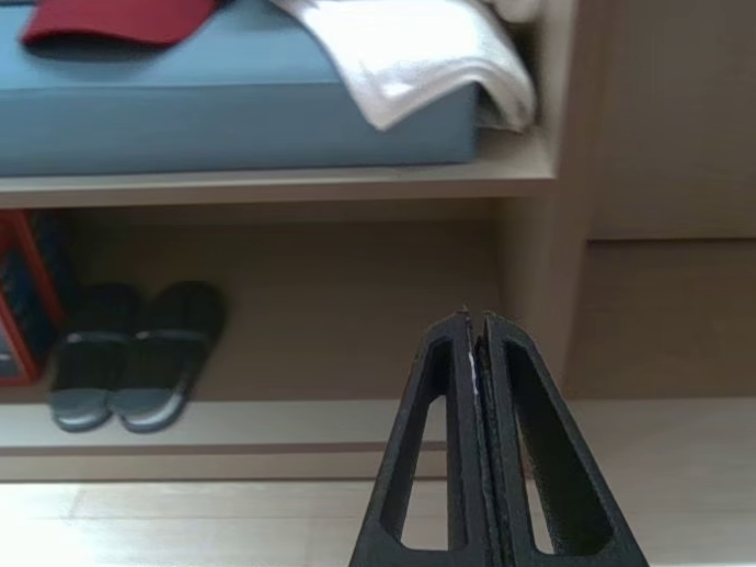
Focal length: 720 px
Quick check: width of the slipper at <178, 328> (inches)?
4.1 in.
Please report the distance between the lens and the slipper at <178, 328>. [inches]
39.0 in.
